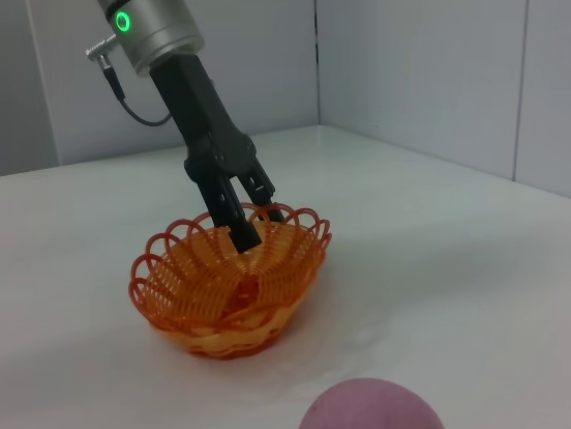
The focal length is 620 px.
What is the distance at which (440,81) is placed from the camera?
726 millimetres

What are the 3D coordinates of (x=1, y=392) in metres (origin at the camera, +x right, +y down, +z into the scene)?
(-0.161, 0.101, 0.356)

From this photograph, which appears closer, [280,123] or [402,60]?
[402,60]

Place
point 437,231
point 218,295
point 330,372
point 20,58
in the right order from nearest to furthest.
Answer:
1. point 330,372
2. point 218,295
3. point 437,231
4. point 20,58

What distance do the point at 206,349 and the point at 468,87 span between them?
0.462 metres

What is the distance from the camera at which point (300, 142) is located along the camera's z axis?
0.886 m

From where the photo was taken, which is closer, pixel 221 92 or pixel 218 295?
pixel 218 295

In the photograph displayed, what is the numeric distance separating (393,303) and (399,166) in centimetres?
34.1

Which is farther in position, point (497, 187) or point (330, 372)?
point (497, 187)

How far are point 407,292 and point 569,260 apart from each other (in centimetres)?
13.4

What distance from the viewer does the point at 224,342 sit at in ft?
1.173

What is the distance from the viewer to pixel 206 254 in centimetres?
43.7

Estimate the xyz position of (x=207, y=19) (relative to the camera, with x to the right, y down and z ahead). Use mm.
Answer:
(-108, -270, 872)

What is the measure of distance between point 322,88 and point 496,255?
1.744 feet

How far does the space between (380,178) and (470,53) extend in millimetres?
161

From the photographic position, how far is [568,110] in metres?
0.582

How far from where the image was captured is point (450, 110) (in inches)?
28.39

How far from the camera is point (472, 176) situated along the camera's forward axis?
68.7 centimetres

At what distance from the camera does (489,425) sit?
1.011ft

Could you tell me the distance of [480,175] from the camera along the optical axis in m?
0.689

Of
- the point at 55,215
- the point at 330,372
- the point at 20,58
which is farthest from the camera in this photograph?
the point at 20,58

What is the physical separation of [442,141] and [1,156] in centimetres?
62.0

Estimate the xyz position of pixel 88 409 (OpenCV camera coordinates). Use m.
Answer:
(-0.106, 0.105, 0.337)
